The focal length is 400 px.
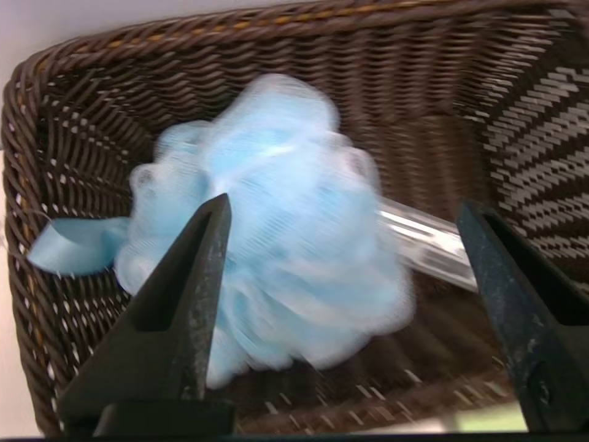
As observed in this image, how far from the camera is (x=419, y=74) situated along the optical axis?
0.248 metres

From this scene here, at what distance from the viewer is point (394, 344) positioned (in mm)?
212

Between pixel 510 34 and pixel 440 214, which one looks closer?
pixel 510 34

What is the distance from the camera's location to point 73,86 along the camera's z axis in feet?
0.700

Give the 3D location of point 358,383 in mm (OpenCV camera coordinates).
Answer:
(31, 77, 185)

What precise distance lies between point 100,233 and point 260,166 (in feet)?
0.329

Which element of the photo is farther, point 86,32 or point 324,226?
point 86,32

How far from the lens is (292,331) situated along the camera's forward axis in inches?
7.31

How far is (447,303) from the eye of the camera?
0.248 meters

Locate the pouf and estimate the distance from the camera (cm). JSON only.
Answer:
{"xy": [278, 203], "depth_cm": 17.2}

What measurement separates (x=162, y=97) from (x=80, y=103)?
4.3 cm

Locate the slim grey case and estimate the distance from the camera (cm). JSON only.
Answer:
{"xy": [426, 243], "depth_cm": 24.9}

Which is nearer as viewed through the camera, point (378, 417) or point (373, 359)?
point (378, 417)

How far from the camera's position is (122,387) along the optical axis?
64 millimetres

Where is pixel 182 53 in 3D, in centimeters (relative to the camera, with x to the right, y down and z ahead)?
(-5.8, -8.7, 20.8)

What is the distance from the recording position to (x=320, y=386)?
18.7 cm

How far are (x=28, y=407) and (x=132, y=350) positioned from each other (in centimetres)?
27.5

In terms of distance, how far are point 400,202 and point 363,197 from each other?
11.2cm

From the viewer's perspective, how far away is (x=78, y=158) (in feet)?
0.744
